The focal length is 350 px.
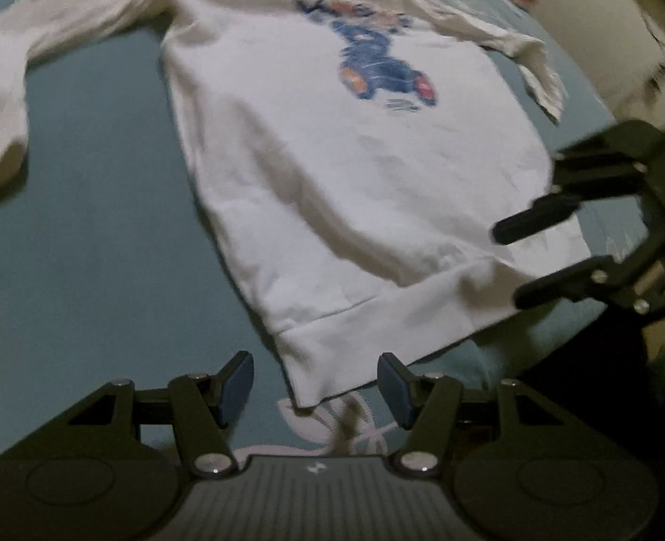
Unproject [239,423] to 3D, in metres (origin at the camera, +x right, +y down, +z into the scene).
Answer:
(-0.047, 0.077, 0.161)

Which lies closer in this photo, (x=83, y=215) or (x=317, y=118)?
(x=83, y=215)

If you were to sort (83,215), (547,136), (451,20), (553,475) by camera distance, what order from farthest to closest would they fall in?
(547,136), (451,20), (83,215), (553,475)

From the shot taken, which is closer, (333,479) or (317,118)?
(333,479)

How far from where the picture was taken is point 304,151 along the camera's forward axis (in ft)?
0.743

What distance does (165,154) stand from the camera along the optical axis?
187 mm

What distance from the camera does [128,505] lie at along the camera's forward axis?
42 mm

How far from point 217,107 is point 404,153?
147 mm

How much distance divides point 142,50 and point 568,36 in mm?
2015

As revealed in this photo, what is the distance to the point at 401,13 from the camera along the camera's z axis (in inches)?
13.20

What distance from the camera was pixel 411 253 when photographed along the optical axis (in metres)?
0.230

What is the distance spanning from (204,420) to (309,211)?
157 mm

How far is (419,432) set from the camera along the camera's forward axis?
0.240 ft

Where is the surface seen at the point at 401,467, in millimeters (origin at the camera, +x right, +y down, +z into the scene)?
(13, 37, 57)

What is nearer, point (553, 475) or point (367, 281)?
point (553, 475)

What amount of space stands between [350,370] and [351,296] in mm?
43

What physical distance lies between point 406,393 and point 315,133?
0.192m

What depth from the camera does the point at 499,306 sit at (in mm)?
240

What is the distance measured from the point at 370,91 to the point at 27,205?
0.275 m

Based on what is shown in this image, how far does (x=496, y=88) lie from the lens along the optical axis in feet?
1.247

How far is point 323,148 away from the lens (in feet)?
0.770

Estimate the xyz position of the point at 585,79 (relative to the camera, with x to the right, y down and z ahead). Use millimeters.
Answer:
(849, -634, 808)

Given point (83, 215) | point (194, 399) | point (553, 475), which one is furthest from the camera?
point (83, 215)
